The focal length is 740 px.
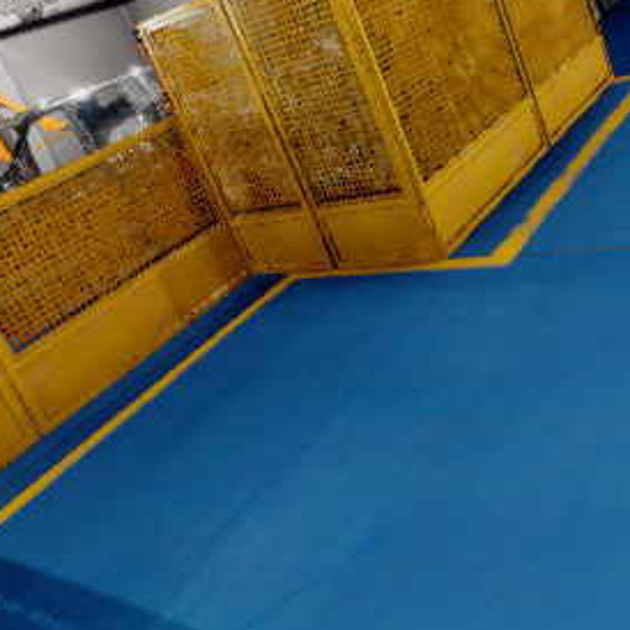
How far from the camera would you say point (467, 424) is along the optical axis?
11.4 ft

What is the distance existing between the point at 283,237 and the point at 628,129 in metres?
3.08

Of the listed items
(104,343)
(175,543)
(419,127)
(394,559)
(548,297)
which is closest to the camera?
(394,559)

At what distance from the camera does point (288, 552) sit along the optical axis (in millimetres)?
3315

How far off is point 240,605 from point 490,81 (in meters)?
4.18

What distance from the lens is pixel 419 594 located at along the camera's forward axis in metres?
2.80

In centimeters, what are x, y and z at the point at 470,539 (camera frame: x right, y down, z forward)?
(60, 79, 289)

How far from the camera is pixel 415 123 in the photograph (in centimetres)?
494

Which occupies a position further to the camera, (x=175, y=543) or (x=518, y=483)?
(x=175, y=543)

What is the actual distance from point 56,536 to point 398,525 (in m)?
1.94

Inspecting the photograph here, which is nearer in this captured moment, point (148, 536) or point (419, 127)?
point (148, 536)

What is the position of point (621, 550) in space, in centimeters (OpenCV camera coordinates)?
(103, 76, 252)

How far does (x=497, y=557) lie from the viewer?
2757 mm

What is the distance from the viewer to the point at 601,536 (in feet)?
8.54

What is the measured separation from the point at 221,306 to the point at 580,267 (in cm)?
301

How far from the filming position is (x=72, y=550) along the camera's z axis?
408 cm

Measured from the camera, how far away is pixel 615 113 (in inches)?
251

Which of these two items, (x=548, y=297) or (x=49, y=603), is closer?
(x=49, y=603)

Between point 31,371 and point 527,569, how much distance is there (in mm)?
3722

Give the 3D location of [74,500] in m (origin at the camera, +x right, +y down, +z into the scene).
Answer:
(-1.20, 0.90, 4.50)

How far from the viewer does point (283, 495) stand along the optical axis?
3.66 m

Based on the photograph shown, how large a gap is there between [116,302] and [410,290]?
2.15 meters

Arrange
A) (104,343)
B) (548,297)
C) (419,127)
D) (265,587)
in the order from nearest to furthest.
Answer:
(265,587), (548,297), (419,127), (104,343)
